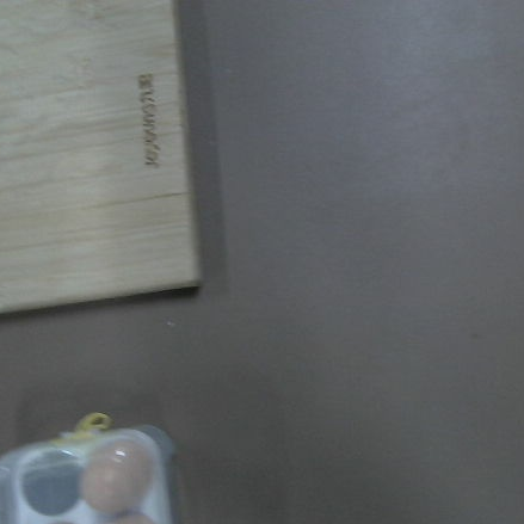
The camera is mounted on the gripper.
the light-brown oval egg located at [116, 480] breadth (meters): 0.031
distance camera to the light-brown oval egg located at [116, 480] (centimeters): 27.1
